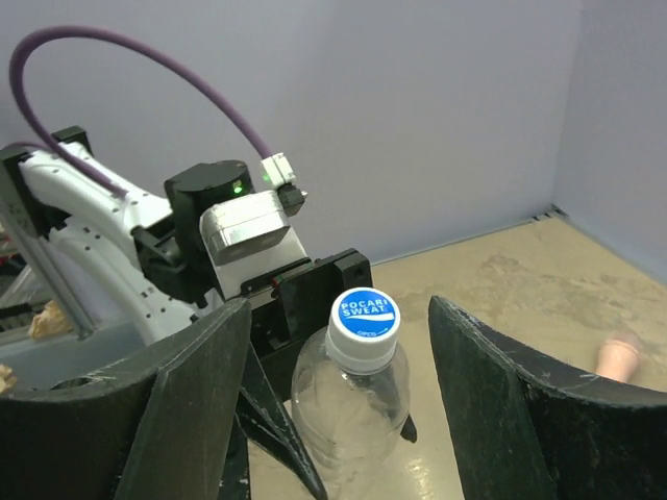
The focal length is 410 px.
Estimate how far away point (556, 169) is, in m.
0.905
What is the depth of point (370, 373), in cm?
17.4
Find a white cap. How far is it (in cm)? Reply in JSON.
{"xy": [365, 322], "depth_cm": 16.6}
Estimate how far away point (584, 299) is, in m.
0.673
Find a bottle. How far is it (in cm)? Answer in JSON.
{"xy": [350, 393], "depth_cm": 18.8}
